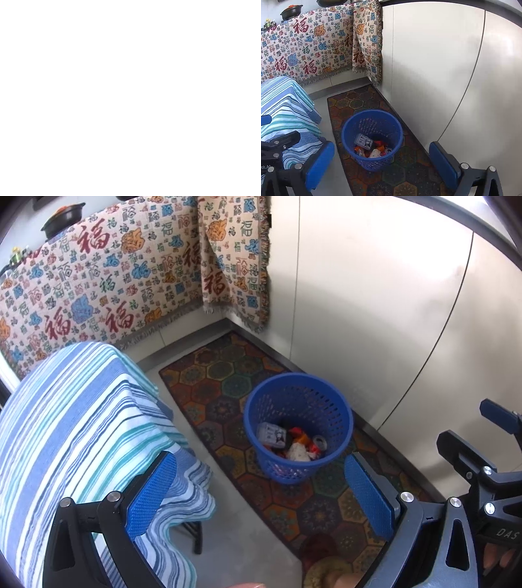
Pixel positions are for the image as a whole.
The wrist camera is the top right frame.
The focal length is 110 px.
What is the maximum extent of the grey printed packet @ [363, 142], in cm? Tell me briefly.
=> close to 9.3cm
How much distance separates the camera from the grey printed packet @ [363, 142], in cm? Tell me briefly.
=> Approximately 55.5cm.
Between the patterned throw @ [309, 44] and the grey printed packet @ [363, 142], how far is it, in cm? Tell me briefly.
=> Around 76.9cm.
